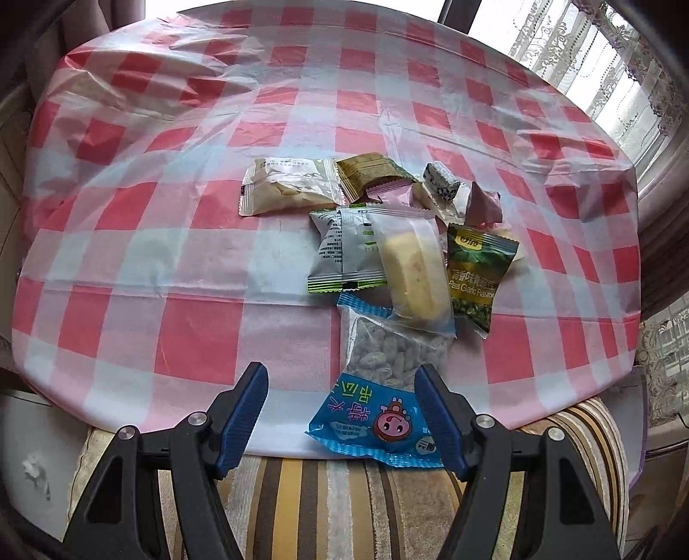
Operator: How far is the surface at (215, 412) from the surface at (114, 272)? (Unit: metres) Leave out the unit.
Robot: 0.168
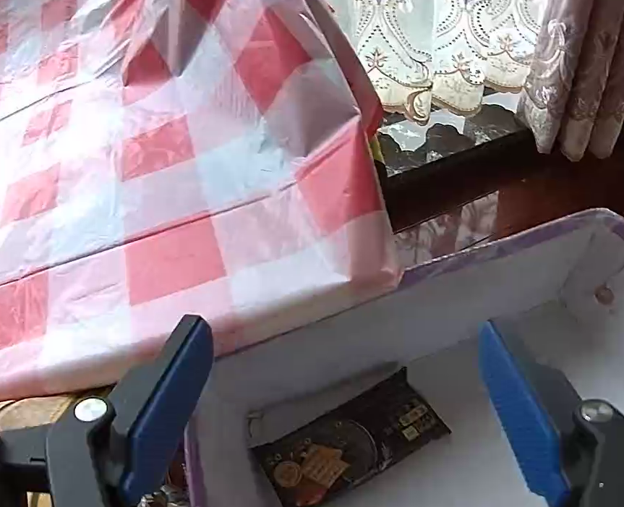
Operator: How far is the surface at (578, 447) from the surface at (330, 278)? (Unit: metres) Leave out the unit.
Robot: 0.167
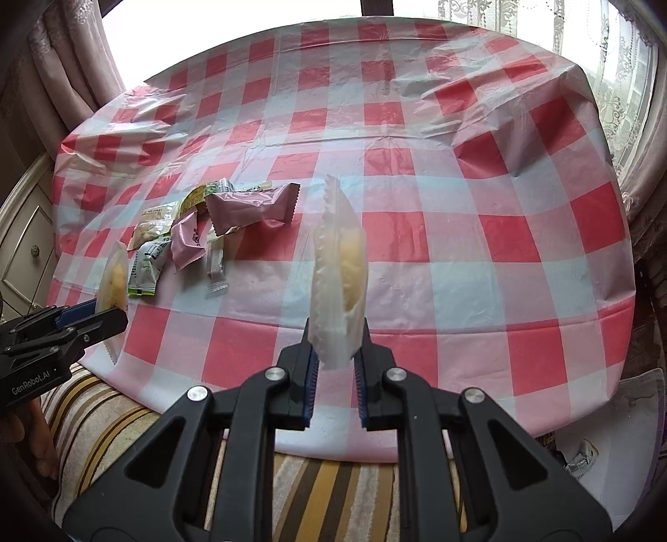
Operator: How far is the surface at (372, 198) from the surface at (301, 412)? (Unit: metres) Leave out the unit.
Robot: 0.212
